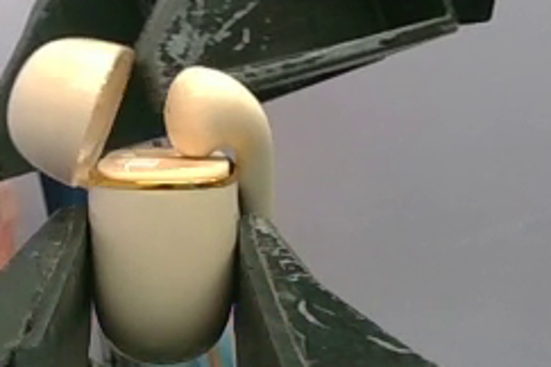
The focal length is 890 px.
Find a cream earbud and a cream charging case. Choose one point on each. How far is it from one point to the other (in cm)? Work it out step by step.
Cream earbud: pixel (218, 121), depth ≈ 13.5 cm
Cream charging case: pixel (164, 261), depth ≈ 12.4 cm
Gap across the image ≈ 2.1 cm
Depth gap = 13.5 - 12.4 = 1.1 cm
Total distance = sqrt(gap across the image^2 + depth gap^2) = sqrt(2.1^2 + 1.1^2) = 2.4 cm
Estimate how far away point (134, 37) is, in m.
0.26
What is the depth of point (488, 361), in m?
0.86
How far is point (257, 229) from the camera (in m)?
0.13
